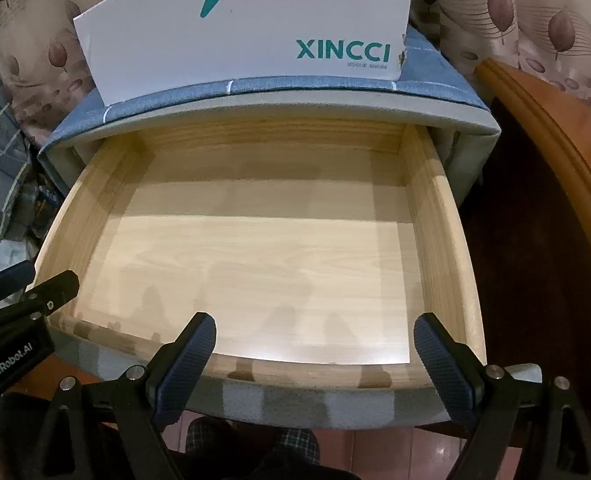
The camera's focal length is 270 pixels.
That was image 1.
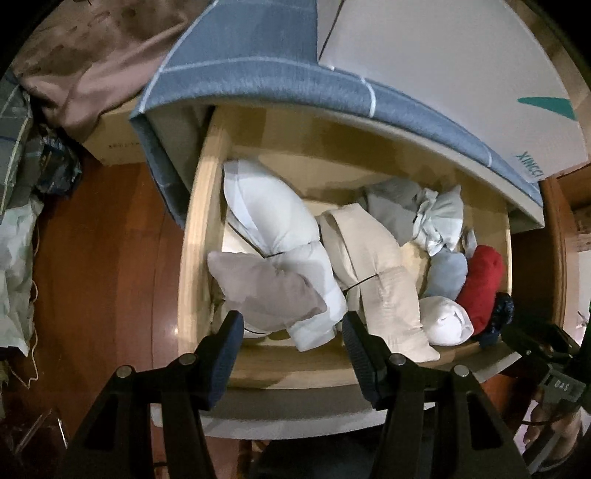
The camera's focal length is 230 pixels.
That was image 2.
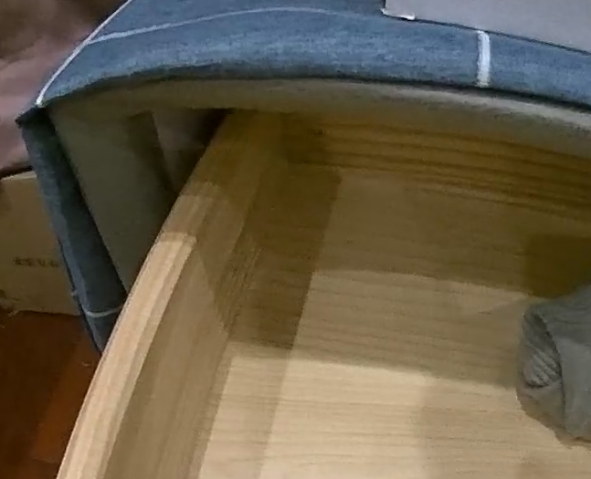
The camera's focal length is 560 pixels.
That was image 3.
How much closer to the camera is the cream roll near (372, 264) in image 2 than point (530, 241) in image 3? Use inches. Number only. 3.7
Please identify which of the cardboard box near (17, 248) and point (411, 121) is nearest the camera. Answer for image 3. point (411, 121)
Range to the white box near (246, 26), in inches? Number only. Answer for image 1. 6.0
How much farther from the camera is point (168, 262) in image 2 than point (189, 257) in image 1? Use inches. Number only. 9.1
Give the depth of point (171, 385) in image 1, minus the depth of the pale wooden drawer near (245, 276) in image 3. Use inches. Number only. -7.5
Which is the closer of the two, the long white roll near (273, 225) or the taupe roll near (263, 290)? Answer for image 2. taupe roll
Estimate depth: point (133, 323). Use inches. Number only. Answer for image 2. 18.1
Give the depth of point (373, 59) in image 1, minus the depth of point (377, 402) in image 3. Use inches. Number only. -2.1
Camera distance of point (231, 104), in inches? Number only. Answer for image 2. 4.0
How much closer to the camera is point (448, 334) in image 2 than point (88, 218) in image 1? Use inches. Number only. 4.1
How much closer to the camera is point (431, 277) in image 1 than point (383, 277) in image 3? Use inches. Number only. 2.1
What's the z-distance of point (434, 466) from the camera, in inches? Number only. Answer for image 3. 7.9
